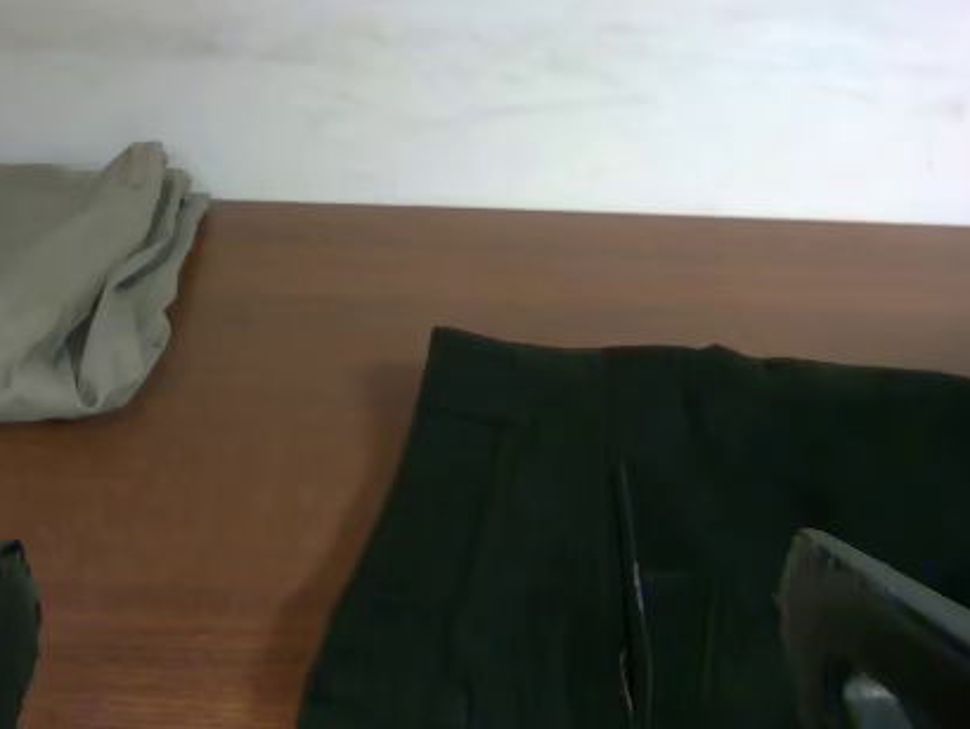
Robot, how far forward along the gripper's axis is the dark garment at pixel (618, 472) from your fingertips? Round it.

9 inches.

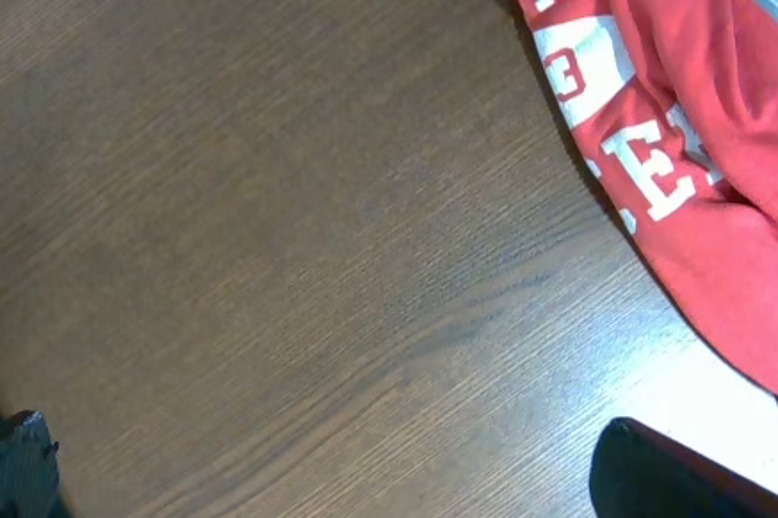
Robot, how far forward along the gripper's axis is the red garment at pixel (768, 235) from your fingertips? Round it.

8 inches.

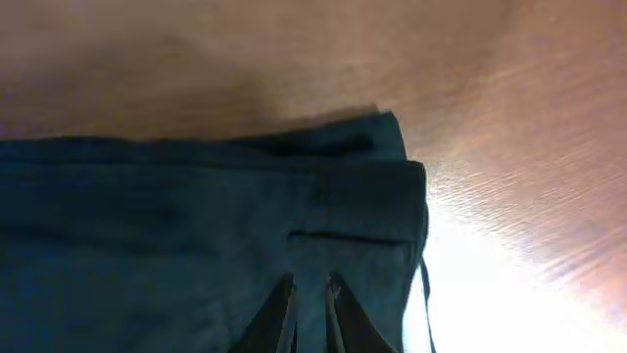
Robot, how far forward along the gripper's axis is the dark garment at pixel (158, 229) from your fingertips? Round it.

3 inches.

